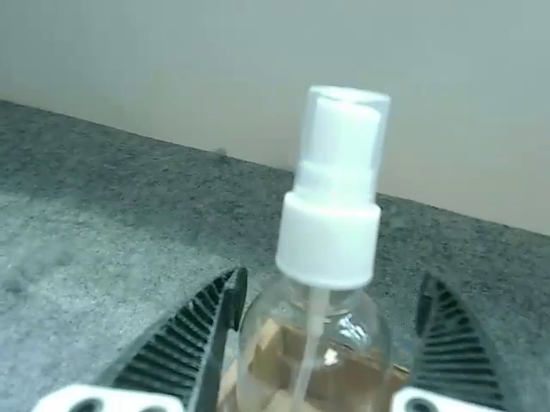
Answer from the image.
Tell me the distance between the camera and point x=178, y=266. (Unit: centimeters)
The distance between the lens and point x=178, y=266 is 23.7 cm.

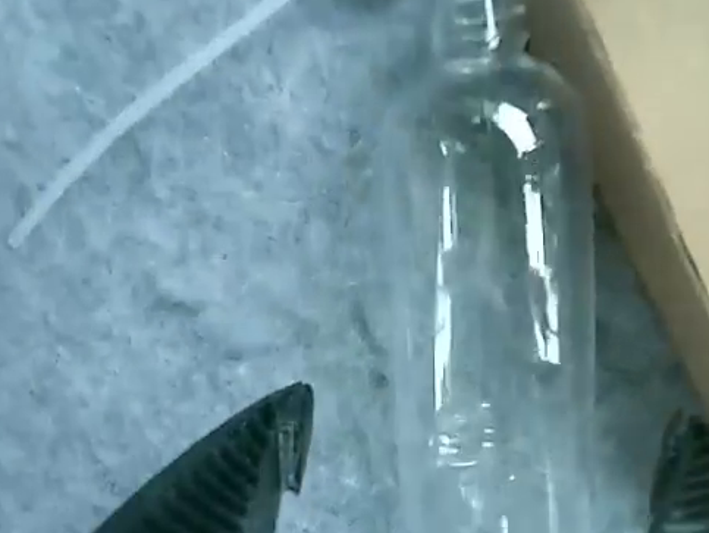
Tell me the distance between the camera and point x=576, y=2. (Unit: centimeters)
The distance between the lens and point x=576, y=2 is 11.0 cm.

